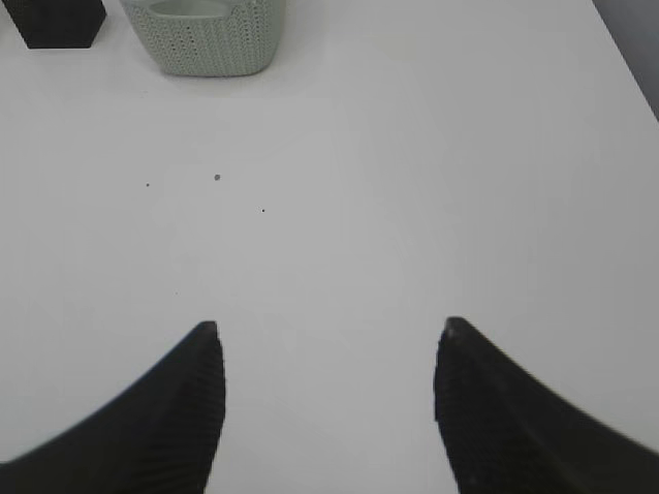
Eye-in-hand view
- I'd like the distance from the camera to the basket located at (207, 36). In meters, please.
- Looking through the camera, the basket located at (207, 36) is about 0.478 meters away.
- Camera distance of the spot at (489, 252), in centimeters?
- Measured from the camera, the spot at (489, 252) is 39.6 centimeters away.
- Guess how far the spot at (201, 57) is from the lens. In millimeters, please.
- In camera coordinates, the spot at (201, 57) has a depth of 501 millimeters.
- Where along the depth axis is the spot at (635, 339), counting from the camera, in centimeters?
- In this image, the depth of the spot at (635, 339) is roughly 35.4 centimeters.
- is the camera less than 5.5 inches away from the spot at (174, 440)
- Yes.
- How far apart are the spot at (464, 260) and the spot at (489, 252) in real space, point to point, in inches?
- The 3D distance between the spot at (464, 260) and the spot at (489, 252) comes to 0.8 inches.
